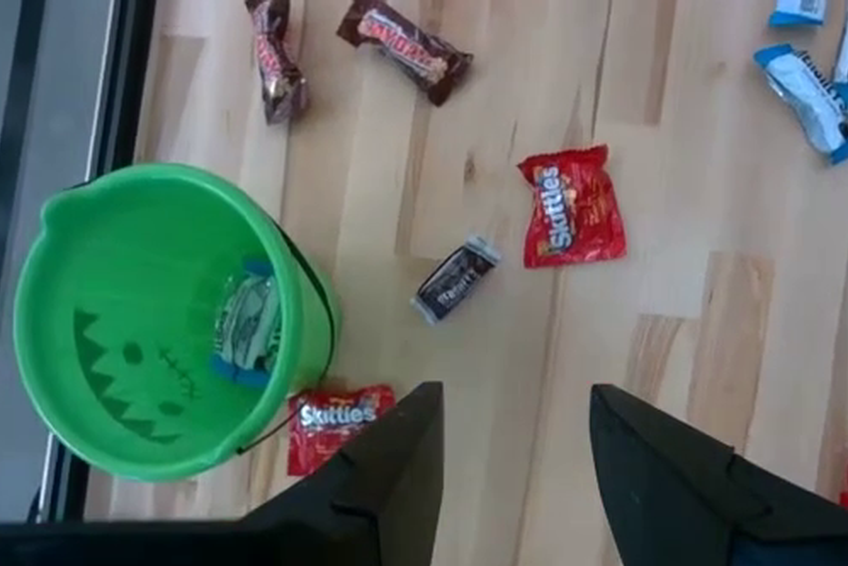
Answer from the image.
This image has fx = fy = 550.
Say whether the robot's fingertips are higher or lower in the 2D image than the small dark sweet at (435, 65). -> lower
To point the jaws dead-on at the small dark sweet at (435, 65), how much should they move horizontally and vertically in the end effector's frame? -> left: 3.4 centimeters / up: 8.6 centimeters
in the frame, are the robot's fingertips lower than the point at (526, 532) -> no
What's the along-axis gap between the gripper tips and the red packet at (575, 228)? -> 27.5 centimeters
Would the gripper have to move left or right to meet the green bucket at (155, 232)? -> left
